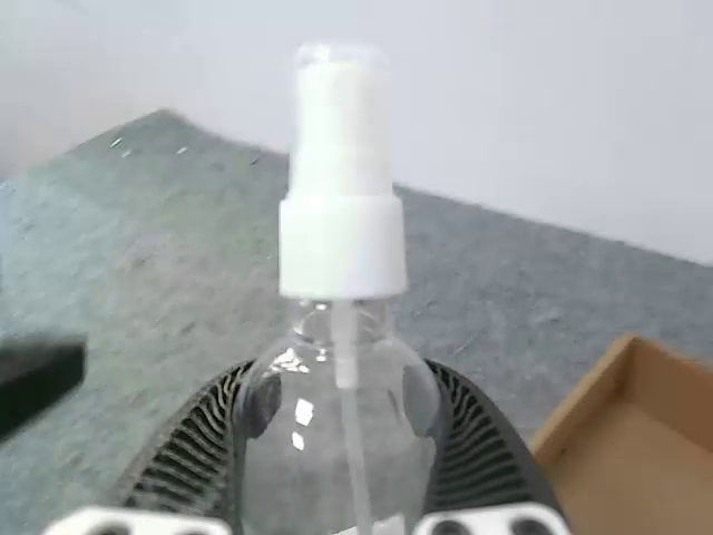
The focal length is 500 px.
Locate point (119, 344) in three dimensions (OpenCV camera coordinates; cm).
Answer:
(-19.8, 6.1, 40.5)

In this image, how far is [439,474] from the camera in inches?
3.45

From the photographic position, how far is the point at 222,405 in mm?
101

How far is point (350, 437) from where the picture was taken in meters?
0.094

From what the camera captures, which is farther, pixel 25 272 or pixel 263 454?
pixel 25 272

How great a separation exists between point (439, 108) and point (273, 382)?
0.496m

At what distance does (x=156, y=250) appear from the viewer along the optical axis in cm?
49.7

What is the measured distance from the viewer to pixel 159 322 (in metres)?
0.422

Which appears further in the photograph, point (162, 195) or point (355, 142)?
point (162, 195)

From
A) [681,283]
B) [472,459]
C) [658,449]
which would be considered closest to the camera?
[472,459]

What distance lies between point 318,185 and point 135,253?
1.482ft

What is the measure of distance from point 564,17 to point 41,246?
1.762 feet

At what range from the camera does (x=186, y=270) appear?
474mm

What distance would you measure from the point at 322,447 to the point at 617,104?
1.536 ft

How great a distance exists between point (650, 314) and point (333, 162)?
419 millimetres

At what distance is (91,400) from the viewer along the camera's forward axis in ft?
1.193

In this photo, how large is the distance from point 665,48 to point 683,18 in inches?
0.98

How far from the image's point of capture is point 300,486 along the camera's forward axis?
0.094 meters

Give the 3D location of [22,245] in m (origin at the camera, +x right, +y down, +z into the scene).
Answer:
(-0.346, -0.023, 0.507)

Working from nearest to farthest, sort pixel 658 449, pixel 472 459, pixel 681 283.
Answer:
pixel 472 459
pixel 658 449
pixel 681 283

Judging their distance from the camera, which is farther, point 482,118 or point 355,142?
point 482,118

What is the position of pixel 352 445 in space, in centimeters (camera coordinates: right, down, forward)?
(-0.3, 3.3, 9.4)

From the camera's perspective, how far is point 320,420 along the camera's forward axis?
95mm
